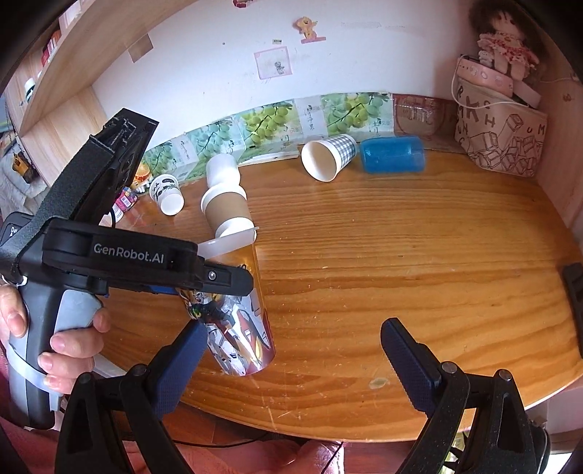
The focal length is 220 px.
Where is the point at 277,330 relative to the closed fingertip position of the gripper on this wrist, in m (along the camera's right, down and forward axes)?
(-0.019, 0.041, 0.098)

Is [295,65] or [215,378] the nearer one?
[215,378]

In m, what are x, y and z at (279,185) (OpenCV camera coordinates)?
(-0.027, -0.126, 0.385)

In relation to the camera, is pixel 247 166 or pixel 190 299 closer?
pixel 190 299

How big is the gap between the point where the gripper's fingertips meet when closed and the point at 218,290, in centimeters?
5.2

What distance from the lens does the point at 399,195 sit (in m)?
0.305

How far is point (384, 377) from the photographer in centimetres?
17.3

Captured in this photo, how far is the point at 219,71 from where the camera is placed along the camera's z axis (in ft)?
1.175

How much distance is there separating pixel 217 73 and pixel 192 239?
1.274ft

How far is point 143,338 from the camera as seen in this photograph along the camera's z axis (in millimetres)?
254

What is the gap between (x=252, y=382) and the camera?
7.79 inches

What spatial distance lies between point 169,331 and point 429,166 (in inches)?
19.64

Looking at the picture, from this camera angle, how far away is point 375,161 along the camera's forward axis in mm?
321

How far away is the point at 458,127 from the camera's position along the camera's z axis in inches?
13.69

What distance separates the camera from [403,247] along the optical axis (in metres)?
0.252

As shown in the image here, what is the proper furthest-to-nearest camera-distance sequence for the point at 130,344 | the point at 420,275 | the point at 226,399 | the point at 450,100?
the point at 450,100 > the point at 130,344 > the point at 420,275 > the point at 226,399

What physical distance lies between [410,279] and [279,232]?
0.601 feet

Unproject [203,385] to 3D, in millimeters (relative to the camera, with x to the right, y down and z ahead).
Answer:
(-99, 140, 203)

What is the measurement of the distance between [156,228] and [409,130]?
0.607 metres

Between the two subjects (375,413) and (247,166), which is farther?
(247,166)

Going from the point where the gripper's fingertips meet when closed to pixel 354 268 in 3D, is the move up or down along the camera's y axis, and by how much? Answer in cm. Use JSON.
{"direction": "up", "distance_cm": 2.3}

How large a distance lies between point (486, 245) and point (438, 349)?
16.3cm

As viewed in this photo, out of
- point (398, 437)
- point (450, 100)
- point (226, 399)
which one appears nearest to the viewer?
point (398, 437)

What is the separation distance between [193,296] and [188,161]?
58.8cm

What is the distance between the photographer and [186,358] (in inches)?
3.34

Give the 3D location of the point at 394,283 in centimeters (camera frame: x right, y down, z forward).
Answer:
(10.8, 2.9, 22.8)

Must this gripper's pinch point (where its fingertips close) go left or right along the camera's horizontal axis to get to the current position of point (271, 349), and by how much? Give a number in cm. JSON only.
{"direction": "left", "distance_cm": 2.1}
